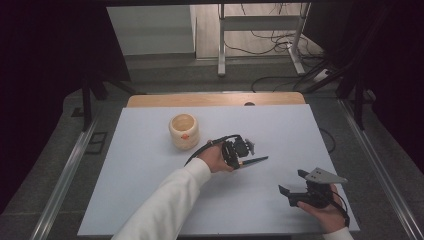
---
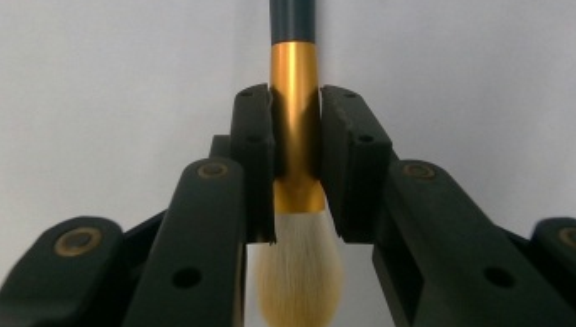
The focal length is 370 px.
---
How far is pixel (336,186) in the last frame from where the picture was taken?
9.1 centimetres
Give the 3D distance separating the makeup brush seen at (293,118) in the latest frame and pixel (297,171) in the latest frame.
1.4 centimetres
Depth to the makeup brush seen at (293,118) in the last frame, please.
9.9 centimetres
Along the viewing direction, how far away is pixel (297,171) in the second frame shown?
10.0 centimetres
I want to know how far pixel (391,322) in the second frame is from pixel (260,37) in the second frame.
11.0 centimetres
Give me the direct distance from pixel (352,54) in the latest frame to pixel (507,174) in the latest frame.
6.6 centimetres
